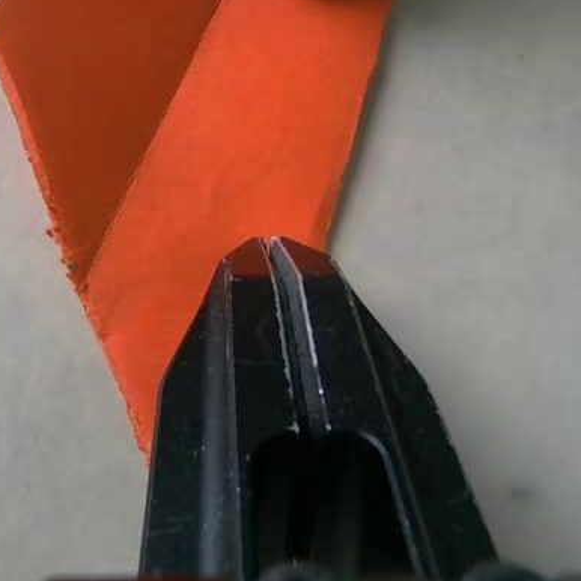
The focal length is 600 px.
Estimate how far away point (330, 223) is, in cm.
11.0
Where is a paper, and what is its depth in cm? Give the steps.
Pixel: (184, 79)
Edge pixels: (11, 102), (337, 193)
Apparent size = sqrt((337 - 11)^2 + (193 - 102)^2) = 338 px
Physical size ≈ 6.3 cm
Depth = focal length * physical size / apparent size = 600 * 6.3 / 338 = 11.2 cm
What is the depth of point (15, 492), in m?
0.084
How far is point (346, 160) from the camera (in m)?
0.116
